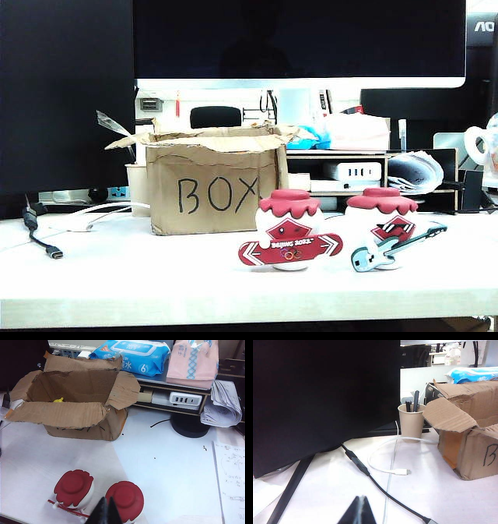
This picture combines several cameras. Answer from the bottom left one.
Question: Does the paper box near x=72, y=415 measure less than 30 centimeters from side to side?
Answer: yep

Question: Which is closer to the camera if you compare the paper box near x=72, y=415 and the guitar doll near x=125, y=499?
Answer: the guitar doll

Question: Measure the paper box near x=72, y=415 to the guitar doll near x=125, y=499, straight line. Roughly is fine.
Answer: 18 centimeters

